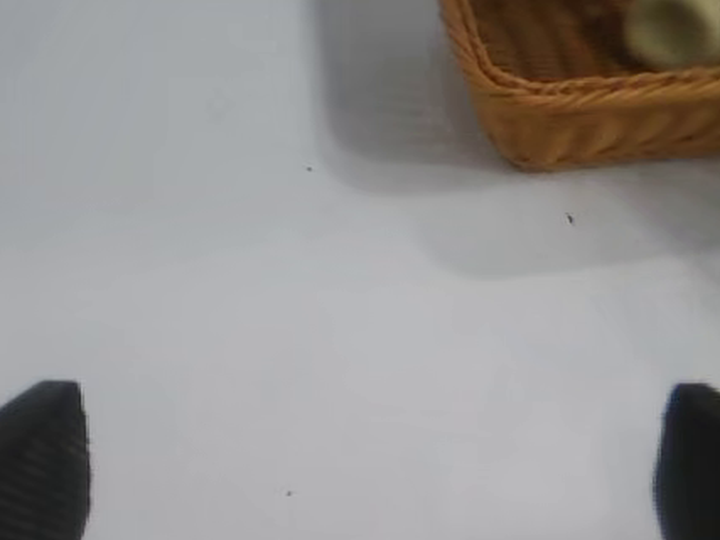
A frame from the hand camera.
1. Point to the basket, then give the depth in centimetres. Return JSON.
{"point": [639, 115], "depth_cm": 38}
